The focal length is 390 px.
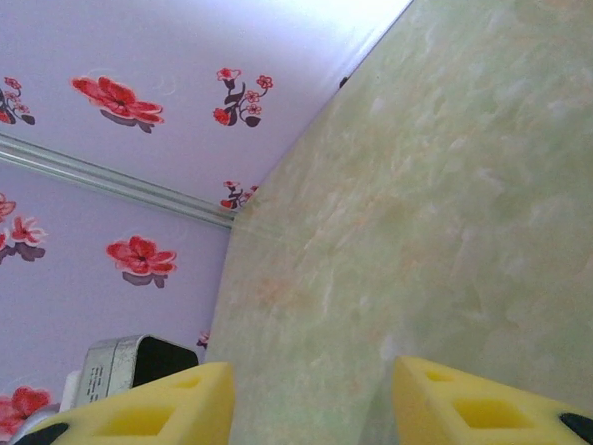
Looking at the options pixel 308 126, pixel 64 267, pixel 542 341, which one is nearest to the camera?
pixel 542 341

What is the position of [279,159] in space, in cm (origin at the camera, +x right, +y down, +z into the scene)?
(-2.6, -9.7, 60.4)

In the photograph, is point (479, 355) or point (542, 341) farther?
point (479, 355)

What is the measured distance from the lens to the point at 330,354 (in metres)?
0.299

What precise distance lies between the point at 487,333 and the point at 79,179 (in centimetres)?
69.3

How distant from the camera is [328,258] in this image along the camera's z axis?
1.153 ft

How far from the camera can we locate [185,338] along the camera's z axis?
67.3 cm

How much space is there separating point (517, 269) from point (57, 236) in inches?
26.78

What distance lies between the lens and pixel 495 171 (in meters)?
0.206

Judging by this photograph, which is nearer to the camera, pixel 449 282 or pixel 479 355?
pixel 479 355

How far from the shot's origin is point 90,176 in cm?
68.2

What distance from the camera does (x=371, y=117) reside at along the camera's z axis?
0.360m

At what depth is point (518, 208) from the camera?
186mm

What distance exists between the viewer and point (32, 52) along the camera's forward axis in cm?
47.1

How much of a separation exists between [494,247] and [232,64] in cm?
36.9

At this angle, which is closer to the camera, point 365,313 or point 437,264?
point 437,264

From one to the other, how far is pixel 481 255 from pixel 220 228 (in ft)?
2.052

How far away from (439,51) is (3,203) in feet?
2.211

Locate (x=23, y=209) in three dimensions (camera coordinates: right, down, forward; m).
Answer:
(-0.443, -0.021, 0.637)

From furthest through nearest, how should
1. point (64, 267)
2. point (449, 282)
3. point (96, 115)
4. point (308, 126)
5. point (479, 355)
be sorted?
point (64, 267)
point (96, 115)
point (308, 126)
point (449, 282)
point (479, 355)

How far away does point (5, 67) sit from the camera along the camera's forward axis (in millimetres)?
499

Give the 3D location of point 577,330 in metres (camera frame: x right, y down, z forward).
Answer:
(0.108, 0.042, 0.145)

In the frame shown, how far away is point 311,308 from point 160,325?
0.406m
